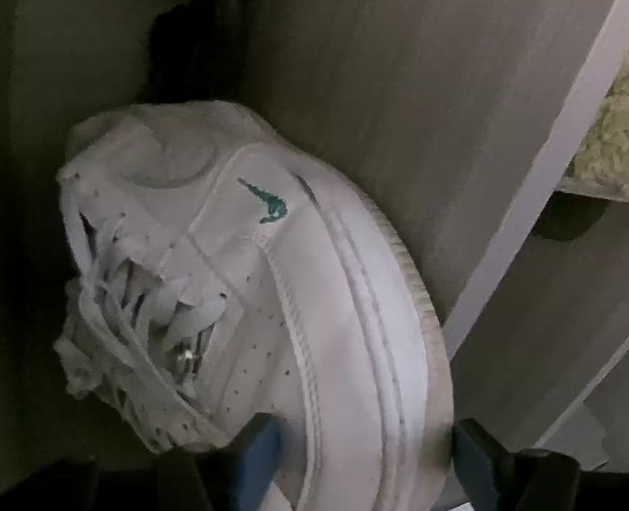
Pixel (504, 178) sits 0.13 m from the camera.
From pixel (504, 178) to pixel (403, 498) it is 0.08 m.
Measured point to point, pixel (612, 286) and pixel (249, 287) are 0.23 m apart.
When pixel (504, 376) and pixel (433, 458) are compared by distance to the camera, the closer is pixel (433, 458).
